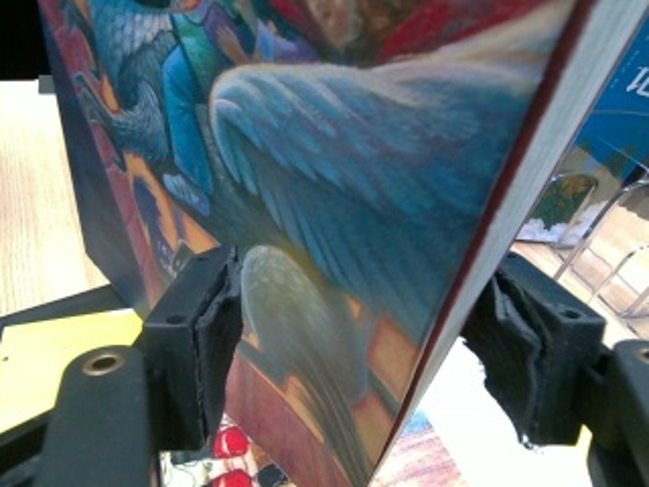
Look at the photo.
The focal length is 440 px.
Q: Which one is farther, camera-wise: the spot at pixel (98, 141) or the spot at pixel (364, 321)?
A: spot at pixel (98, 141)
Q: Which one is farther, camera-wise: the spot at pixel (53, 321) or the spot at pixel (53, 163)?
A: spot at pixel (53, 163)
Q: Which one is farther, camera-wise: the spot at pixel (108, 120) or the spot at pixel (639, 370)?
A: spot at pixel (108, 120)
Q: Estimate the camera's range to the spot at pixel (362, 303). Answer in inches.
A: 3.1
